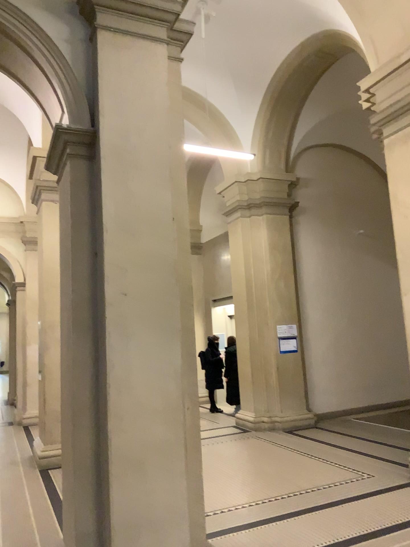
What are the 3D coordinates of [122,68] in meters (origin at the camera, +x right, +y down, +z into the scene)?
(-0.60, -1.44, 3.29)

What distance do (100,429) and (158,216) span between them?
1484 millimetres

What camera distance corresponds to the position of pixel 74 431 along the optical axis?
3002 millimetres

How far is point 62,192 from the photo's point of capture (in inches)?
137

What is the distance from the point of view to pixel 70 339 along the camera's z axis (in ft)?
10.3

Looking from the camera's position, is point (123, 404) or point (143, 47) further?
point (143, 47)

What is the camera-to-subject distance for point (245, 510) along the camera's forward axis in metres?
4.25

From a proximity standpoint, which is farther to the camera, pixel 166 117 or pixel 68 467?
pixel 166 117

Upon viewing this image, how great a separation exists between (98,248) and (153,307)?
556 mm

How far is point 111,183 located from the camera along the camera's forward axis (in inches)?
124

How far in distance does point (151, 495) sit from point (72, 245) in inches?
69.5

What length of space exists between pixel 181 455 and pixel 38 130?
2832mm

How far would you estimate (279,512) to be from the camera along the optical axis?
417cm

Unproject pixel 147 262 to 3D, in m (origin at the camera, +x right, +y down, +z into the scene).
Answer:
(-0.39, -0.03, 3.14)

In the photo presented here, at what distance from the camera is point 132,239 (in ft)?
10.2

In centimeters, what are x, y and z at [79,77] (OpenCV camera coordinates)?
(-92, -140, 334)

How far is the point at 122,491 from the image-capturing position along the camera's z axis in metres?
2.85

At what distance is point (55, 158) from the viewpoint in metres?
3.46

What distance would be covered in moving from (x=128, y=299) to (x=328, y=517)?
9.11ft

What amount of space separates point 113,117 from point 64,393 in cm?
194
